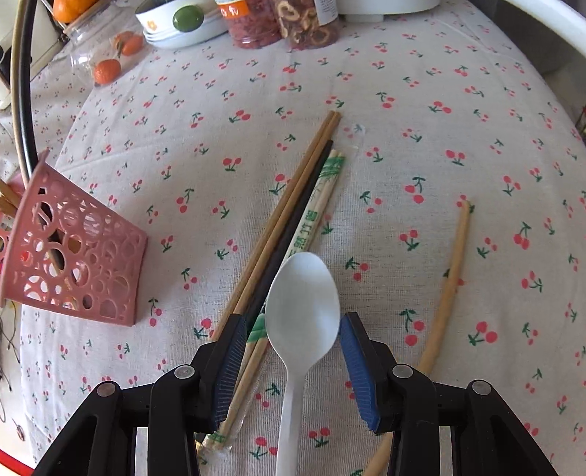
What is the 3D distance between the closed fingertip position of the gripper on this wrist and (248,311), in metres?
0.03

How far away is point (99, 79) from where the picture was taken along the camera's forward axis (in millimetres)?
263

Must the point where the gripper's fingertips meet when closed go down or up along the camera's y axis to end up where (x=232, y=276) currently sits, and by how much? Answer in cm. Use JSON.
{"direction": "up", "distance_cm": 1.9}

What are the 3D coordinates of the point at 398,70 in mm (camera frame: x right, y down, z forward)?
(86, -145, 179)

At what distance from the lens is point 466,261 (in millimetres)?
127

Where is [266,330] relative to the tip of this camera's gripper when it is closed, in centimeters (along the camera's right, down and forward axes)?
(-1.5, 0.6, 0.3)

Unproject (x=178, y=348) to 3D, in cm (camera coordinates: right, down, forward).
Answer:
(-6.9, 6.1, 14.4)

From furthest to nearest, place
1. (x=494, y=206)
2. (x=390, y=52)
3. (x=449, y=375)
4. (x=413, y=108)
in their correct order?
(x=390, y=52)
(x=413, y=108)
(x=494, y=206)
(x=449, y=375)

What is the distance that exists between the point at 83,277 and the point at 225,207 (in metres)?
0.10

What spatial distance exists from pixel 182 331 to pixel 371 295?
0.360 ft

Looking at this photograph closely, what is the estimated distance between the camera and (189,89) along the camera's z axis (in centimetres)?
21.9

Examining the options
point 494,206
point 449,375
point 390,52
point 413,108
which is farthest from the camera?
point 390,52

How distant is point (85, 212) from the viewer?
4.65 inches

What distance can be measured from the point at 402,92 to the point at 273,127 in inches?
4.04

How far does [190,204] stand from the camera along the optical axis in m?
0.17

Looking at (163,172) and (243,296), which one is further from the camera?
(163,172)

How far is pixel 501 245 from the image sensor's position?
0.12 m

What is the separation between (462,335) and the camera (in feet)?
0.38

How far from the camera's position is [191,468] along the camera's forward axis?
0.04m

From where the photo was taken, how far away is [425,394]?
6.6 cm

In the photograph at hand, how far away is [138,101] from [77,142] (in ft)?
0.36

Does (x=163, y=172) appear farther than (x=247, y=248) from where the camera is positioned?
Yes

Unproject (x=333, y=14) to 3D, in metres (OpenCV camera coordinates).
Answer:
(0.035, -0.209, 0.175)

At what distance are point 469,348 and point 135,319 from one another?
20.2 cm

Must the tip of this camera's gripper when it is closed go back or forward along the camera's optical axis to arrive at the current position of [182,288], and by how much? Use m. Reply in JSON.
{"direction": "forward", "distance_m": 0.027}

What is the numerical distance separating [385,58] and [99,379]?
0.35 metres
